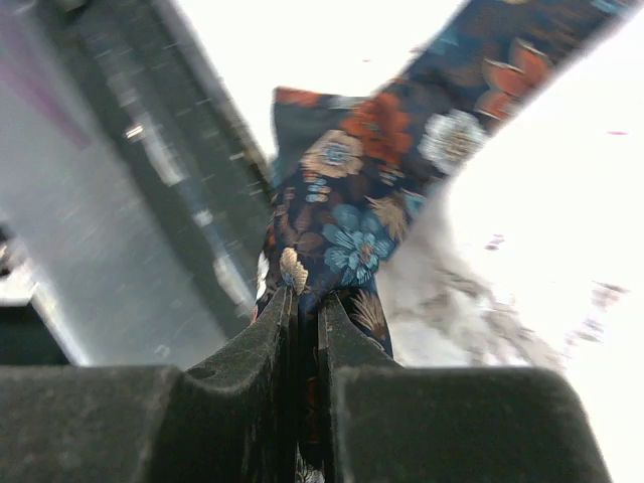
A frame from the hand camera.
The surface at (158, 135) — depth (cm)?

27.9 centimeters

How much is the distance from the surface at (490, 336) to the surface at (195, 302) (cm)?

24.1 centimeters

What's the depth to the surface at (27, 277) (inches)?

24.2 inches

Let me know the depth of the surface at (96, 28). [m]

0.274 meters

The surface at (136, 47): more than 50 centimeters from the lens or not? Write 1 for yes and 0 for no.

0

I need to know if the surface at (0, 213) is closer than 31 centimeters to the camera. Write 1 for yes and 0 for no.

0

